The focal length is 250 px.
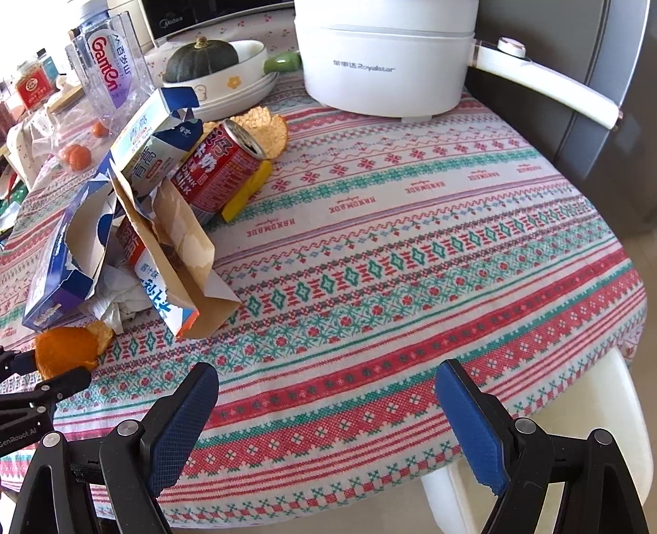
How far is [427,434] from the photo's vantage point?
14.8 centimetres

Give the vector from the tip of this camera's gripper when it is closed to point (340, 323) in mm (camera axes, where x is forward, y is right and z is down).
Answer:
(63, 6, -5)

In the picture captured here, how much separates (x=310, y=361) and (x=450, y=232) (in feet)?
0.486

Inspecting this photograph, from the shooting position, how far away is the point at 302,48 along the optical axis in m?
0.282

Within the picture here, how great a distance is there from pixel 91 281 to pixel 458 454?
254 millimetres

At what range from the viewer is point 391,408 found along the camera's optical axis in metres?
0.159

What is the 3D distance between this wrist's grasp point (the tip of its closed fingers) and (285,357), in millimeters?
62

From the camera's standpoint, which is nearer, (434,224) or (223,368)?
(223,368)

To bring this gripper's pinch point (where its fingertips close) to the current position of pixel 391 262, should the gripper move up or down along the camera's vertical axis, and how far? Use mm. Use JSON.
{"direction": "up", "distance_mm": 46}

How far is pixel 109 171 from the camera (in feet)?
0.555

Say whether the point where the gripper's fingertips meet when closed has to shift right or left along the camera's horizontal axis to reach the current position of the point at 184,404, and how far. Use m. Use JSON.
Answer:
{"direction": "left", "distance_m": 0.045}

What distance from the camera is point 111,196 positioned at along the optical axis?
16.9 cm

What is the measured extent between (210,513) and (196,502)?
1.1 cm

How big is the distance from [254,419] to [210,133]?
0.203m

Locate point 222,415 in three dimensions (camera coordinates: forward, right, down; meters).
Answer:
(0.163, -0.067, 0.088)

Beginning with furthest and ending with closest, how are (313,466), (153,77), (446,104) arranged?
(153,77)
(446,104)
(313,466)

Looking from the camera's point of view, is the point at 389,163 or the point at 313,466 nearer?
the point at 313,466

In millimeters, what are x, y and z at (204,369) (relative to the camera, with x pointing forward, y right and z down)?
(97, -45, 34)

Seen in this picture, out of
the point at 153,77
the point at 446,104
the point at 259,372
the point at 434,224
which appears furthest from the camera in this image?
the point at 153,77

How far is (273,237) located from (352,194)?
0.258 feet

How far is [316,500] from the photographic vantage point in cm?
13.3

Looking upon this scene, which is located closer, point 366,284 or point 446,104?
point 366,284

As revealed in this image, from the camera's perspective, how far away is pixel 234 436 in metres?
0.156

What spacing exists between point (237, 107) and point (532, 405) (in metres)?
0.429

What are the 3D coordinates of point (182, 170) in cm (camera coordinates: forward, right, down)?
(20.0, -11.4, -8.2)

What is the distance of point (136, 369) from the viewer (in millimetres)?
181

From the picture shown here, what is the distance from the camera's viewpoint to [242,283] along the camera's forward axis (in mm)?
212
